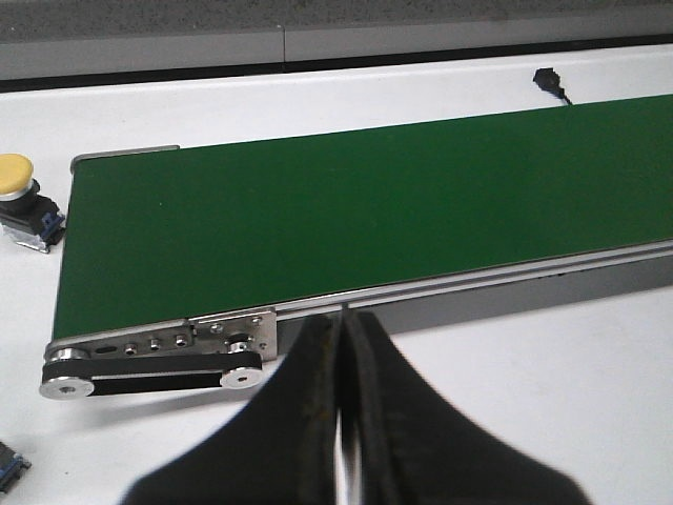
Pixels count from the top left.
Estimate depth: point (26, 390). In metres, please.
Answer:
Its depth is about 0.350 metres.
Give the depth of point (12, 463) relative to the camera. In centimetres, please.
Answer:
About 30.3 centimetres from the camera.
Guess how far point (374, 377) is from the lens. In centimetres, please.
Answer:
It's roughly 8.8 centimetres from the lens.
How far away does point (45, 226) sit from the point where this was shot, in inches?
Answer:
Point (45, 226) sits about 16.1 inches away.
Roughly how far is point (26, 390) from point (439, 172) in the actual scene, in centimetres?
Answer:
Around 32.9 centimetres, point to point.
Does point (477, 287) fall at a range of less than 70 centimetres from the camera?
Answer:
yes
